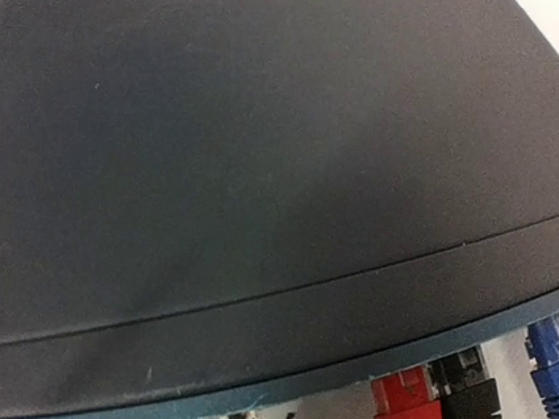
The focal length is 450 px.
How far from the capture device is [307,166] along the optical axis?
0.098 m

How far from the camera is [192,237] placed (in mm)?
90

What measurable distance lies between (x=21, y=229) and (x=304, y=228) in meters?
0.063

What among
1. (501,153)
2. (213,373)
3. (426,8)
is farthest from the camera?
(426,8)

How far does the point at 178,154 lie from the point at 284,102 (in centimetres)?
2.8

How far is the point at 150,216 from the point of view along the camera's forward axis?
9.2cm

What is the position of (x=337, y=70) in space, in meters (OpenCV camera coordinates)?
(0.015, -0.035, 0.111)

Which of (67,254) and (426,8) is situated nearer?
(67,254)

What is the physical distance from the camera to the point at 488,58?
0.116 meters

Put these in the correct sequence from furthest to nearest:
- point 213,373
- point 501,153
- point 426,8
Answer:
point 426,8, point 501,153, point 213,373

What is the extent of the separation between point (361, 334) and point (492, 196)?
45mm

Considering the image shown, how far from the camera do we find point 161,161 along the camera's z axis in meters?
0.098

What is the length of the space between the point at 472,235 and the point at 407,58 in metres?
0.051

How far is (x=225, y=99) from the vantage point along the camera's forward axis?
0.107m

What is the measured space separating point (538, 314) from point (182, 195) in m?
0.081

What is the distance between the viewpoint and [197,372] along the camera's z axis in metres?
0.078

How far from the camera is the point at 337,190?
0.315 feet

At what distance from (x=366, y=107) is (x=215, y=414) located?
7.6 cm

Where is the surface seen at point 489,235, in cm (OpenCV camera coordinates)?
(4.6, 0.5, 9.2)

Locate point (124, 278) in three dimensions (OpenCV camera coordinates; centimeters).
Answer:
(-3.1, 1.4, 8.6)

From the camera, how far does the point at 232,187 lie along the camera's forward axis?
9.6 cm

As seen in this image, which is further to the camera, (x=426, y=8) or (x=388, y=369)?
(x=426, y=8)
